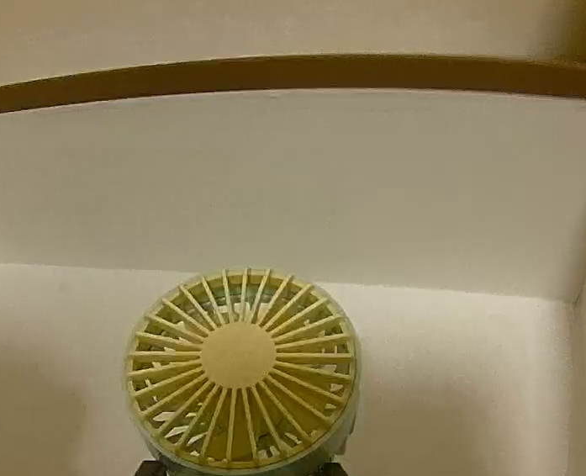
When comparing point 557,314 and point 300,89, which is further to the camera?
point 557,314

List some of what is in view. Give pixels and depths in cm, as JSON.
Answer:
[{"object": "hand fan", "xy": [244, 383], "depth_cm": 13.6}]

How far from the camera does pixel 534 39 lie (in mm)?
377

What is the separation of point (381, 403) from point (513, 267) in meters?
0.078

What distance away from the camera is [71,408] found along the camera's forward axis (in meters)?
0.257

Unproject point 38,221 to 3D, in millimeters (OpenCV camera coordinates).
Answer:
(-124, -10, 292)

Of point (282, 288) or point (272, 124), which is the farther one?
point (272, 124)

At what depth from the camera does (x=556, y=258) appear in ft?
0.780

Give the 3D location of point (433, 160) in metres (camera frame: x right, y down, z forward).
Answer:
(0.049, -0.028, 0.217)

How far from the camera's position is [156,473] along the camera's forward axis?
0.121 meters

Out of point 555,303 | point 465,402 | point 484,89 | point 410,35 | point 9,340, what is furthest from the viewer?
point 410,35

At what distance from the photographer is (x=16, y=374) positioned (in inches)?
10.85

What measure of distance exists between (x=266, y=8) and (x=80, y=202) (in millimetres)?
189

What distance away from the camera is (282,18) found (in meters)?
0.390

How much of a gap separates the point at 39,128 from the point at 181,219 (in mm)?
73

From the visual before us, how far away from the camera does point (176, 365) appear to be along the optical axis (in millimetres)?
140

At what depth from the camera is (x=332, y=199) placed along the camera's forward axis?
9.52 inches
